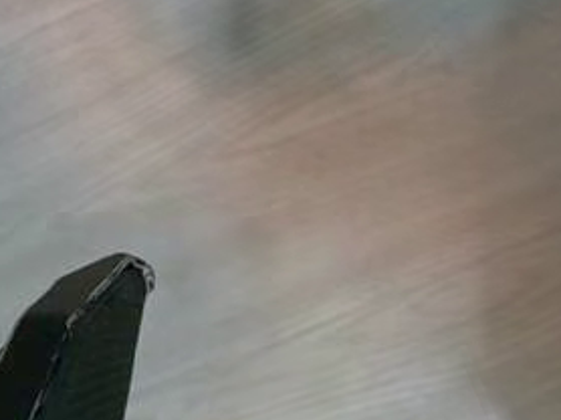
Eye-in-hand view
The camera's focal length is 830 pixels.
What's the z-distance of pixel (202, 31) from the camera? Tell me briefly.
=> About 20.3 in.
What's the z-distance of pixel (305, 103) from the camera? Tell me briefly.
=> About 20.0 in.
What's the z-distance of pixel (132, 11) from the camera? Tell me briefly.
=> About 20.6 in.
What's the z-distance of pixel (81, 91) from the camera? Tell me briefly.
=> About 21.1 in.
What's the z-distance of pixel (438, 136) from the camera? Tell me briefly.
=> About 19.5 in.
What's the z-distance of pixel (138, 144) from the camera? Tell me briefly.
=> About 21.0 in.
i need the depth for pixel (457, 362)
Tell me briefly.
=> Looks like 20.3 in.
